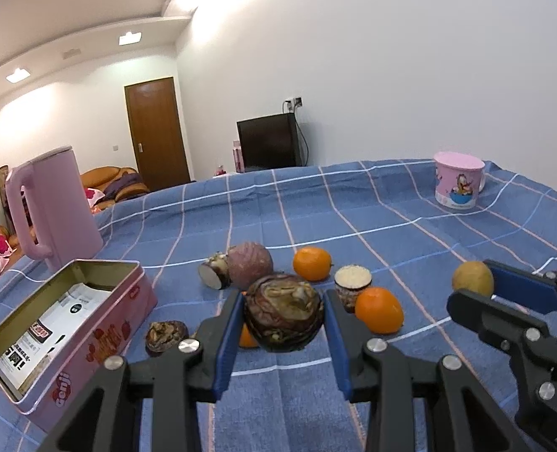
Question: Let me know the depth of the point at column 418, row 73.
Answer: Approx. 90 cm

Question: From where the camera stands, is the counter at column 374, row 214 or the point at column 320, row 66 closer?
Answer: The counter at column 374, row 214

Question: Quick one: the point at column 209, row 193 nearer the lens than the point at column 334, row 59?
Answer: Yes

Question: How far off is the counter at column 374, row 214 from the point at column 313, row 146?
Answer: Approx. 144 cm

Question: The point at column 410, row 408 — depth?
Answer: Approx. 5 cm

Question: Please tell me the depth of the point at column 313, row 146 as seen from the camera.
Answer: Approx. 172 cm

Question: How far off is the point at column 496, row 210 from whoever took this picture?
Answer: Approx. 33 cm

